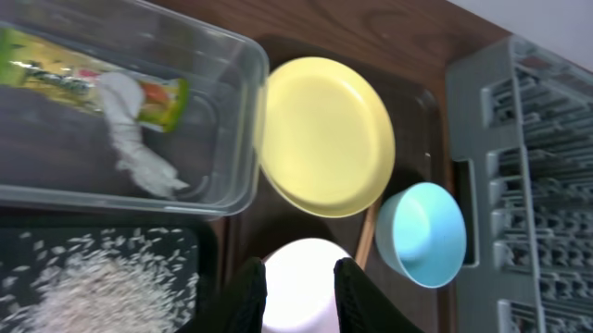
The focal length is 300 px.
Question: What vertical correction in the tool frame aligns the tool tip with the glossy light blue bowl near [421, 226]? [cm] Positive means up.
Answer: -17.4

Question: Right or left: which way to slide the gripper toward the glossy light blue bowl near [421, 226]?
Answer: right

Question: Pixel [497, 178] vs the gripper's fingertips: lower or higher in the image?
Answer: higher

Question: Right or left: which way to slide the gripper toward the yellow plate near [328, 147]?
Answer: right

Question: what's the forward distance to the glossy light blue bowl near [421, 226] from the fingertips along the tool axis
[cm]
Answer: 25.4

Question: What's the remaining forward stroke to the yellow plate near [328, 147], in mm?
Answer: 263

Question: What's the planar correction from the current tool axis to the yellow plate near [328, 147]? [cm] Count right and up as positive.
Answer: 3.5, -6.5

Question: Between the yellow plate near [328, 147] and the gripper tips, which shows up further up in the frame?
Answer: the yellow plate near [328, 147]

